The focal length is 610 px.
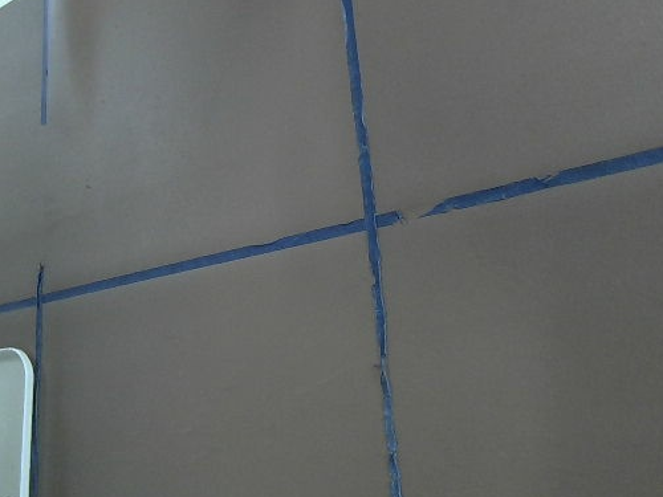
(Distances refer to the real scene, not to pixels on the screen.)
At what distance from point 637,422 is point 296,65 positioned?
1.241ft

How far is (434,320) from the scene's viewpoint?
43.4 cm

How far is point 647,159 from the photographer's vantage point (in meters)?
0.385

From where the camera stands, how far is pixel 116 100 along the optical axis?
650 mm

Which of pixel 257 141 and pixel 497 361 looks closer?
pixel 497 361

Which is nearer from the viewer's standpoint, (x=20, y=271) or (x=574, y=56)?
(x=574, y=56)

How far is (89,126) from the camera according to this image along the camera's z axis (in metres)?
0.665

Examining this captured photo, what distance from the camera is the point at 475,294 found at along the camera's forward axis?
0.423 m

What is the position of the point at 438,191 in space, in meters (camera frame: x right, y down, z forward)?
(0.078, -0.041, 0.450)

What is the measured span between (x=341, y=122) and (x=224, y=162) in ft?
0.397

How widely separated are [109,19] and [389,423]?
534 mm

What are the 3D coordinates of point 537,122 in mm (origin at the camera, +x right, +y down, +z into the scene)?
(140, -86, 424)

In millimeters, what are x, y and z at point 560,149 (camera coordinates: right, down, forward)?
(152, -66, 413)

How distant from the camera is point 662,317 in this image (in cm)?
36.5

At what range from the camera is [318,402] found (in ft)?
1.531

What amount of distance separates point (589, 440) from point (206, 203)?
366 mm

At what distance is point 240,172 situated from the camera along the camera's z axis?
54.7cm

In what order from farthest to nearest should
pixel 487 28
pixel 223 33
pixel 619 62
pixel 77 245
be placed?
1. pixel 77 245
2. pixel 223 33
3. pixel 487 28
4. pixel 619 62

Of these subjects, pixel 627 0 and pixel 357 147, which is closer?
pixel 627 0

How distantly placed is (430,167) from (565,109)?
0.323ft

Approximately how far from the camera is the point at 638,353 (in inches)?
14.49

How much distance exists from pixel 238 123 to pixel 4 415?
1.341 ft

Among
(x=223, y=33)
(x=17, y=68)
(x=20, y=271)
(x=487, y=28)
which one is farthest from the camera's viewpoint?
(x=17, y=68)
